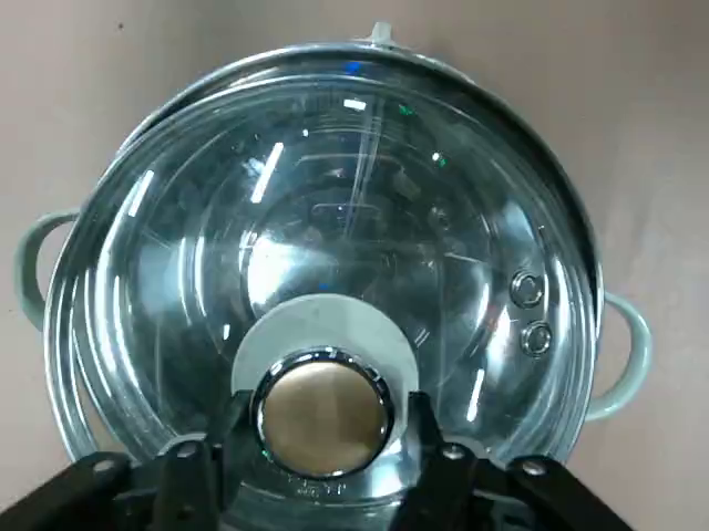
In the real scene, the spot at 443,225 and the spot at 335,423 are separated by 115 mm, point to point.
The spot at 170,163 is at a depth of 185 mm.
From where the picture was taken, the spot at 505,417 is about 206 mm away.
